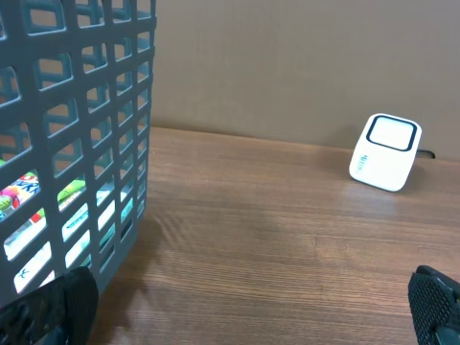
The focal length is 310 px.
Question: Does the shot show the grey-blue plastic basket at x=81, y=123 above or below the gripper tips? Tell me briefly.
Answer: The grey-blue plastic basket at x=81, y=123 appears above the gripper tips in the shot.

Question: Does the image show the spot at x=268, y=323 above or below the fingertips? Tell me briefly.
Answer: The spot at x=268, y=323 appears below the fingertips in the image.

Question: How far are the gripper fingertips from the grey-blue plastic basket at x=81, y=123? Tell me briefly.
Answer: 5.5 inches, roughly.

